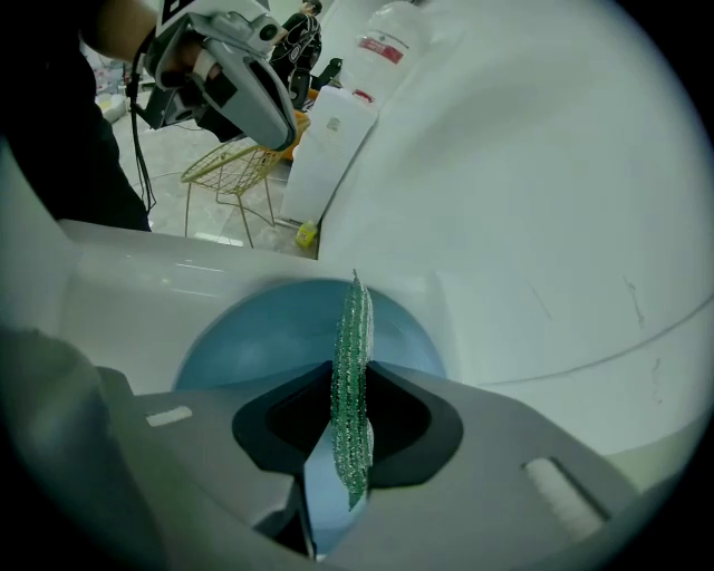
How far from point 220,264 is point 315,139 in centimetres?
88.1

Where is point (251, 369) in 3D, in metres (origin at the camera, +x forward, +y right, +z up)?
(0.104, -0.077, -0.064)

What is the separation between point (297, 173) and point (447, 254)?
0.96 m

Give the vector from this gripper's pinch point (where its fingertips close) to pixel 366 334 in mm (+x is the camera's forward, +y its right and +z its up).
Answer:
(3, 14, 18)

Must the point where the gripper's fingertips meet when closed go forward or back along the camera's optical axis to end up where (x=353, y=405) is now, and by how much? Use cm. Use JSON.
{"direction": "back", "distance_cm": 2.0}

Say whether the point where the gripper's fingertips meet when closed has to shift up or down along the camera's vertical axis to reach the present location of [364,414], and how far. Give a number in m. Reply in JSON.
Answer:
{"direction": "down", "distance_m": 0.026}

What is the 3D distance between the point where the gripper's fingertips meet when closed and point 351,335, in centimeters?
1.9

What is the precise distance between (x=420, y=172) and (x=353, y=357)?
39.8 centimetres

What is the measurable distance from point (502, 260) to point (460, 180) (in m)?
0.16

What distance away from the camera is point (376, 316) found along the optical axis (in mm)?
164

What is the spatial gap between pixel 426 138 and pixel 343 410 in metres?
0.51

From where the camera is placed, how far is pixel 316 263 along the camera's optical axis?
15.5 centimetres

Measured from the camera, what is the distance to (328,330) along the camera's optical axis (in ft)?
0.47

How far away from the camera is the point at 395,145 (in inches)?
17.29

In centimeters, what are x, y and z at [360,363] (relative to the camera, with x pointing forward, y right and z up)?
(10.1, 0.3, -5.1)

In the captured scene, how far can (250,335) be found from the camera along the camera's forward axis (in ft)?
0.35

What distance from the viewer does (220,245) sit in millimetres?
116

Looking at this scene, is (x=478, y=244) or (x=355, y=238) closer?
(x=478, y=244)

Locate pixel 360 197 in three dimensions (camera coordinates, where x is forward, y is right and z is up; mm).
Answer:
(599, 16, 319)

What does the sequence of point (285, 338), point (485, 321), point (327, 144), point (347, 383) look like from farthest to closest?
point (327, 144), point (485, 321), point (285, 338), point (347, 383)

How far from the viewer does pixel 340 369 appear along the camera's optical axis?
0.10 m

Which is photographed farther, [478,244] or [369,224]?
[369,224]

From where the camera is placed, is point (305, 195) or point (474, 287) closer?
point (474, 287)

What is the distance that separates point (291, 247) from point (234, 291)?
103.4cm

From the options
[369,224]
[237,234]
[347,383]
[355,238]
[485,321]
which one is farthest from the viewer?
[237,234]

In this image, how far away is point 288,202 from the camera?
101.6cm

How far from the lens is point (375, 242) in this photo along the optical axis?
0.45 meters
